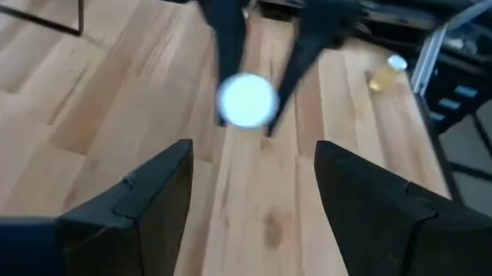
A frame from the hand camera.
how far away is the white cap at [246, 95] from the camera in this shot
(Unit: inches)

6.2

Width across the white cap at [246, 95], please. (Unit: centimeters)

3.1

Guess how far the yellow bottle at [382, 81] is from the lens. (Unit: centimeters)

51.4

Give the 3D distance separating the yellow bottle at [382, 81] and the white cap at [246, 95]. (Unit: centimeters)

42.7

